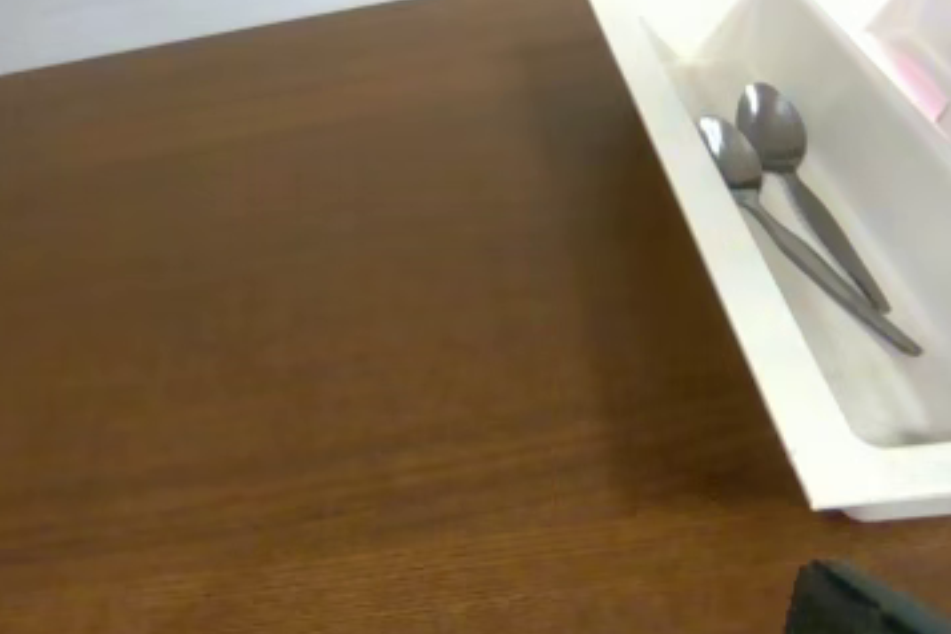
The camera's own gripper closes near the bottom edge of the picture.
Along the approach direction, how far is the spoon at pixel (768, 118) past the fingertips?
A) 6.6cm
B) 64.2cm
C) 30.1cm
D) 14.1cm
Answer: C) 30.1cm
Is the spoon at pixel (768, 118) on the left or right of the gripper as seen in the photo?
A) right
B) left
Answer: A) right
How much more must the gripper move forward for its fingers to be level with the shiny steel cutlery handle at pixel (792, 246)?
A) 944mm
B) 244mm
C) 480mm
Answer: B) 244mm
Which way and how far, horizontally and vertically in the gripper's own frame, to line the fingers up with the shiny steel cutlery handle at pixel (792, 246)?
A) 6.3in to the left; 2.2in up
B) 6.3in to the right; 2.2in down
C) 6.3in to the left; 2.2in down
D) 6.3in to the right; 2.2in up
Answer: B) 6.3in to the right; 2.2in down
